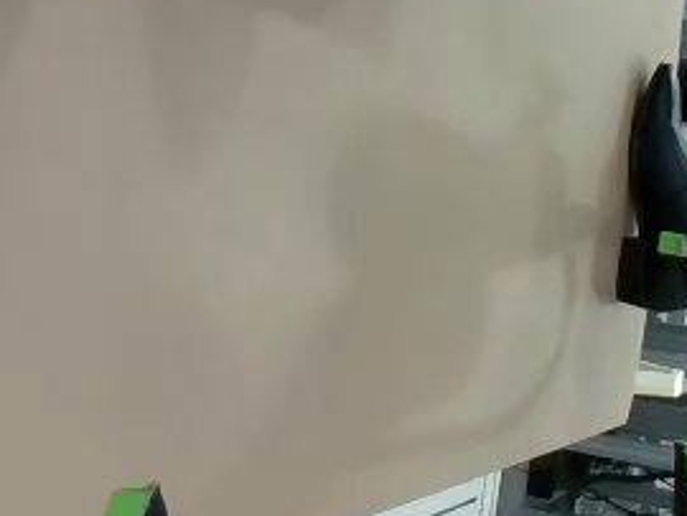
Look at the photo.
I need to know if the spot at column 449, row 423 is closer than 50 cm to the camera. True or false?
False
What depth does the camera see the spot at column 296, row 16 at, in cm?
Around 47.9 cm
Which lies at the greater depth: the spot at column 377, row 26 or the spot at column 553, row 413?
The spot at column 553, row 413
